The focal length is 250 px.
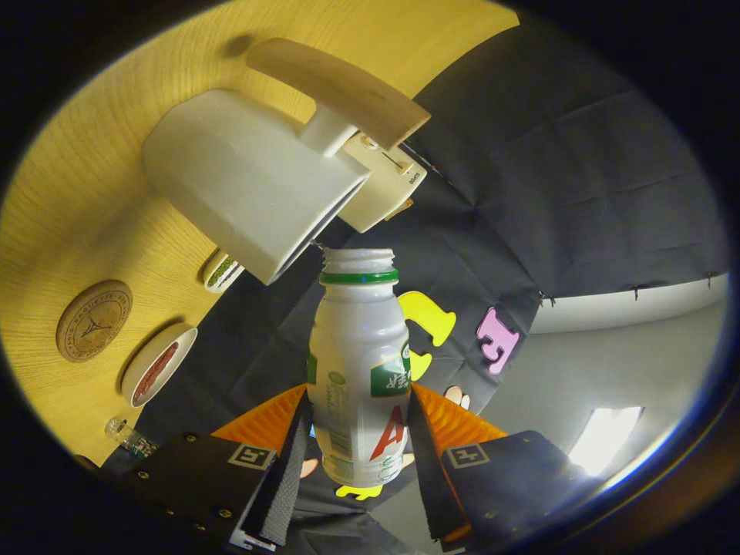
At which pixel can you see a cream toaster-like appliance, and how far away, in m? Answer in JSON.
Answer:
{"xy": [388, 180], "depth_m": 0.402}

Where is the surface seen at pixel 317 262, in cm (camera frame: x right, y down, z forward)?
(-15.1, -5.0, 71.1)

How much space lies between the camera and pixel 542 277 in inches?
40.62

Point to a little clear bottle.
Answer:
(129, 437)

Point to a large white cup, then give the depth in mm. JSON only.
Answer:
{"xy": [244, 180], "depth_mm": 75}

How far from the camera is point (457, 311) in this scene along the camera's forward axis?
0.886 metres

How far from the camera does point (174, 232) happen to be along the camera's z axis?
0.541 feet

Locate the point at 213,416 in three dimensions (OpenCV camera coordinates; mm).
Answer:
(-461, 469, 530)

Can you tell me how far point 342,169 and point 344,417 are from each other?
0.119 metres

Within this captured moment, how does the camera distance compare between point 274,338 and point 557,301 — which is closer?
point 274,338

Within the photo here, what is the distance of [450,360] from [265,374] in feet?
2.096

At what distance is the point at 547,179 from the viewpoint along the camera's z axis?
2.053ft

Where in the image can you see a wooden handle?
[337,89]

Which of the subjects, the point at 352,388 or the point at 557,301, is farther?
the point at 557,301

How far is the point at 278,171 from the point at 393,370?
101 mm

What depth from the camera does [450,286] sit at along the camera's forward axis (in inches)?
34.83

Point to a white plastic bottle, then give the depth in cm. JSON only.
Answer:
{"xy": [358, 369], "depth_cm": 9.8}

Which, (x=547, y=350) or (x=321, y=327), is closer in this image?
(x=321, y=327)

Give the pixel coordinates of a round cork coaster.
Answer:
(93, 321)

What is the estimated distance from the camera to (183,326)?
0.272m

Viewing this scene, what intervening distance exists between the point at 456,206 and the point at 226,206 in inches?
39.11

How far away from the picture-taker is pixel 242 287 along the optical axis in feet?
2.048

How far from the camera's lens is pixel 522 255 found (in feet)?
3.311
